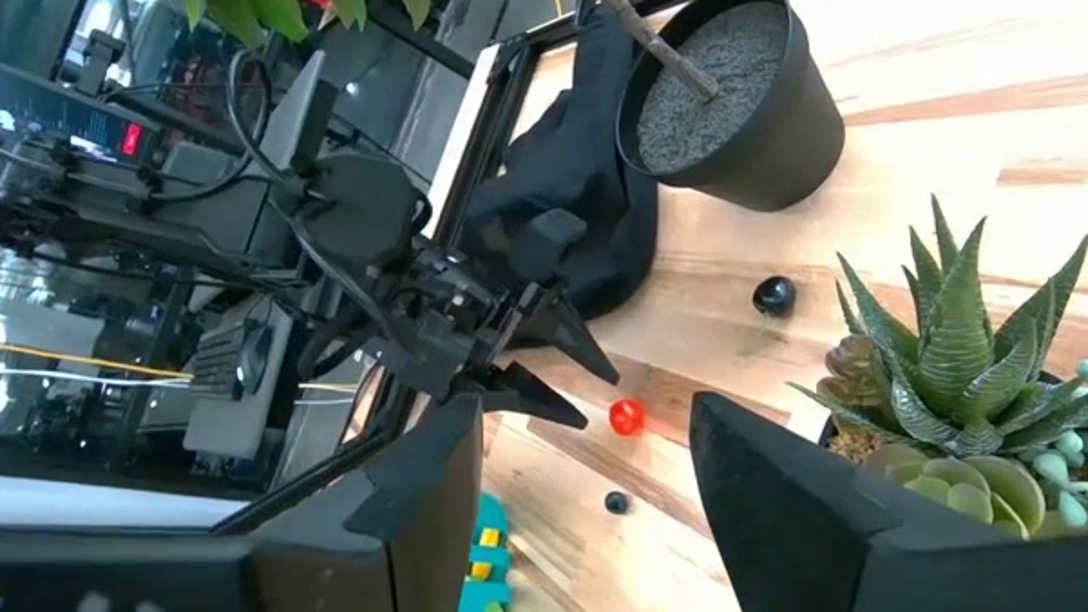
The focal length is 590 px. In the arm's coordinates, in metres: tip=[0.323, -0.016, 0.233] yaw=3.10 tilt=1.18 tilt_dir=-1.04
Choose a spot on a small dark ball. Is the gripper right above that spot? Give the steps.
Small dark ball: pixel (773, 297)
Where the gripper would land: (1040, 545)
Offset right in the image ≈ -0.073 m
Offset up in the image ≈ 0.144 m
Image right, in the arm's axes = (cos(yaw), sin(yaw)) = (cos(3.10), sin(3.10)) = (-0.999, 0.042)
Image up, in the arm's axes = (-sin(yaw), cos(yaw)) = (-0.042, -0.999)
Move = offset right × image right + offset up × image up = -0.073 × (-0.999, 0.042) + 0.144 × (-0.042, -0.999) = (0.067, -0.147) m
Goal = tip + move = (0.323, -0.016) + (0.067, -0.147) = (0.390, -0.163) m
Distance to move = √(0.067² + (-0.147)²) = 0.162 m
Lined up (within 0.02 m)? 0.162 ≥ 0.02, so no
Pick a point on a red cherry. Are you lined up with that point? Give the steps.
Red cherry: pixel (625, 413)
Where the gripper would land: (1040, 545)
Offset right in the image ≈ -0.196 m
Offset up in the image ≈ 0.108 m
Image right, in the arm's axes = (cos(yaw), sin(yaw)) = (cos(3.10), sin(3.10)) = (-0.999, 0.042)
Image up, in the arm's axes = (-sin(yaw), cos(yaw)) = (-0.042, -0.999)
Move = offset right × image right + offset up × image up = -0.196 × (-0.999, 0.042) + 0.108 × (-0.042, -0.999) = (0.191, -0.116) m
Goal = tip + move = (0.323, -0.016) + (0.191, -0.116) = (0.514, -0.132) m
Distance to move = √(0.191² + (-0.116)²) = 0.223 m
Lined up (within 0.02 m)? 0.223 ≥ 0.02, so no
